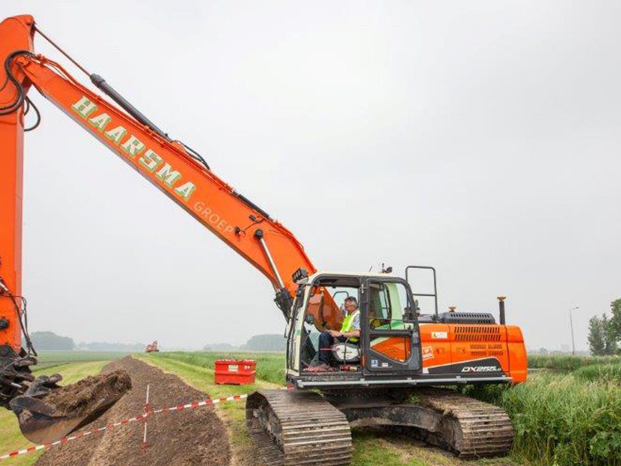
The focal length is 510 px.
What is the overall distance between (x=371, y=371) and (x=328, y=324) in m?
1.30

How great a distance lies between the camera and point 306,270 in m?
8.89

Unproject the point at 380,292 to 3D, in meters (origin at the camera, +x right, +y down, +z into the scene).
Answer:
(1.11, 0.93, 7.96)

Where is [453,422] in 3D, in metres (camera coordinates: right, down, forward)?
(2.08, 2.74, 7.24)

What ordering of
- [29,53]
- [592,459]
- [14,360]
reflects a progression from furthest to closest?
[29,53] → [14,360] → [592,459]

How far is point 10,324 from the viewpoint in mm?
7501

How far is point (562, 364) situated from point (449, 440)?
32158 mm

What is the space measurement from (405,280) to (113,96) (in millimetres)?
5816

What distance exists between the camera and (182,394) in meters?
18.0

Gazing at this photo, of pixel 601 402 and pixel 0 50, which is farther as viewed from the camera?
pixel 0 50

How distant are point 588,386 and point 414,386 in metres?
2.64

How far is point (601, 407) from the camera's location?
6.31 m

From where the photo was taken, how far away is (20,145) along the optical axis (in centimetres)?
833

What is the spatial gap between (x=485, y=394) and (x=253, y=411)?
14.0 ft

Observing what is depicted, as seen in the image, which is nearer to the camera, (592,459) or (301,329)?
(592,459)

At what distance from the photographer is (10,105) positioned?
8.29 m

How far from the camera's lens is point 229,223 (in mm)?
9047

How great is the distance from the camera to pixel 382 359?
7.52m

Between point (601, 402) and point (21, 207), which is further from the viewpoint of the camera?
point (21, 207)

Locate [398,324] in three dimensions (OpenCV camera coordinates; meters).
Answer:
(1.37, 1.42, 7.78)

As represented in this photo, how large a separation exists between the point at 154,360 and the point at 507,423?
4314 centimetres

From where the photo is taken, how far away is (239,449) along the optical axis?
869cm

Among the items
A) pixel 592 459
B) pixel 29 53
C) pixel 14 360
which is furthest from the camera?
pixel 29 53
